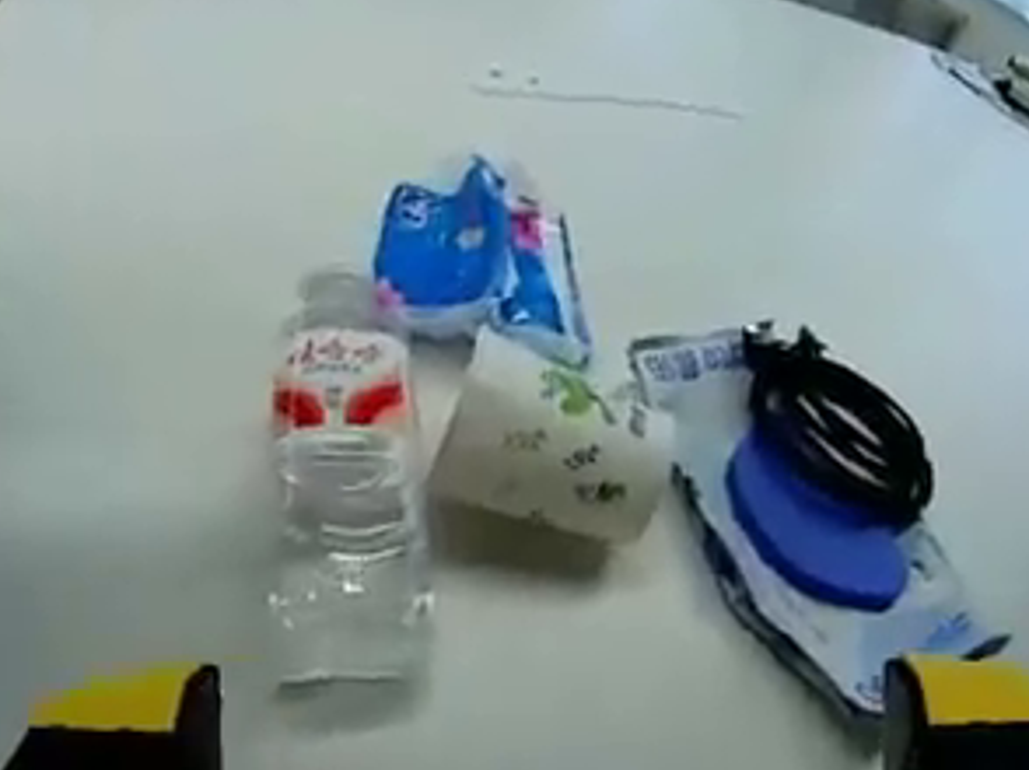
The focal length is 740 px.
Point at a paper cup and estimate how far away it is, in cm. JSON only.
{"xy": [558, 449], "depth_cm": 24.6}
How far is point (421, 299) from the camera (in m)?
0.357
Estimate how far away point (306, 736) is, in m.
0.199
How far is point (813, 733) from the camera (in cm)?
24.2
